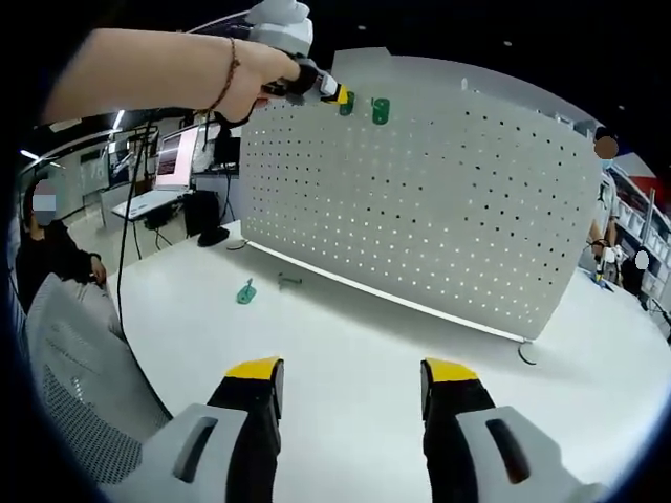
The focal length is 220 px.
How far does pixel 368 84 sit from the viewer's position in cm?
27.1

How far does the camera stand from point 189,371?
0.654ft

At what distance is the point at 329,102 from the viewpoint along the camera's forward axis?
249 mm

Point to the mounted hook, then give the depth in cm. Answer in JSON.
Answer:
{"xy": [381, 110], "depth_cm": 28.2}

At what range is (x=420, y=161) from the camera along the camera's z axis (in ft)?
0.949

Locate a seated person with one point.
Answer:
[47, 256]

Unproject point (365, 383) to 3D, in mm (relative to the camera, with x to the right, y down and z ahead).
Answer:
(21, 152, 238)

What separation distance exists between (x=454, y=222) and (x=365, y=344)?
21.9 cm

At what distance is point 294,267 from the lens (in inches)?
18.34

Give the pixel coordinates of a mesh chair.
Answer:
(79, 388)

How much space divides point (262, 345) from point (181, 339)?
0.130 meters

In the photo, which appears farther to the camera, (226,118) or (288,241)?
(288,241)

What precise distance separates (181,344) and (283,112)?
443 mm

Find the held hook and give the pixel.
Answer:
(347, 103)

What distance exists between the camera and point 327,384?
0.231 metres

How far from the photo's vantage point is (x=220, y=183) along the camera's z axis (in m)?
2.174

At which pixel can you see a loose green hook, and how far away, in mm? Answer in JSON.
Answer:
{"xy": [245, 292], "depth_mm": 352}

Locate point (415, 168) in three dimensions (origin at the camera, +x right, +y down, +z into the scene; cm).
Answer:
(9.9, -13.1, 29.6)

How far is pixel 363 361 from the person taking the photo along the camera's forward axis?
0.270 metres

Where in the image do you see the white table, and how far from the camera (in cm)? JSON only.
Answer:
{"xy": [397, 345], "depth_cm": 29.9}

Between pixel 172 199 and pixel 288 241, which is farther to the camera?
pixel 172 199

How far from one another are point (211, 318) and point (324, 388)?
8.25 inches

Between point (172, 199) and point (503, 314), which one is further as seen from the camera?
point (172, 199)
